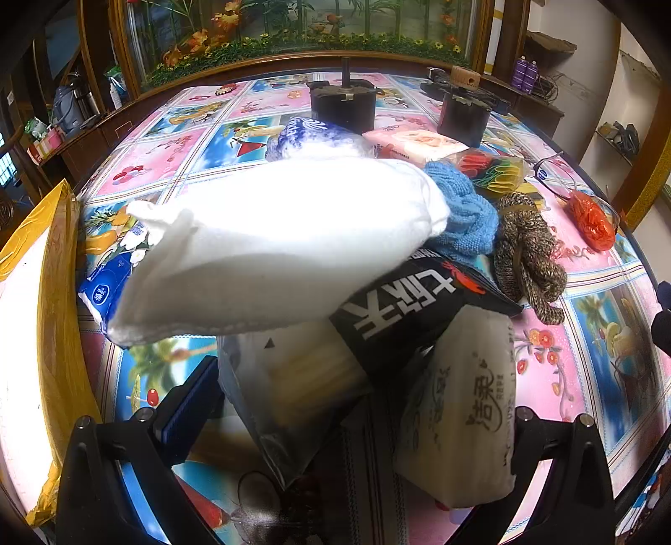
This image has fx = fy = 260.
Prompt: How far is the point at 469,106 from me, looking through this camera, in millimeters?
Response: roughly 203 mm

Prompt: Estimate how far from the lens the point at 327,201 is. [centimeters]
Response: roughly 6 cm

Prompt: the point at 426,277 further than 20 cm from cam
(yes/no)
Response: no

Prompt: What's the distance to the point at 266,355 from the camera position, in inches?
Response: roughly 3 in

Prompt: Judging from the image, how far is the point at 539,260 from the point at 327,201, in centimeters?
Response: roughly 11 cm

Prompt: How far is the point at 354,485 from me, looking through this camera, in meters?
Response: roughly 0.08 m

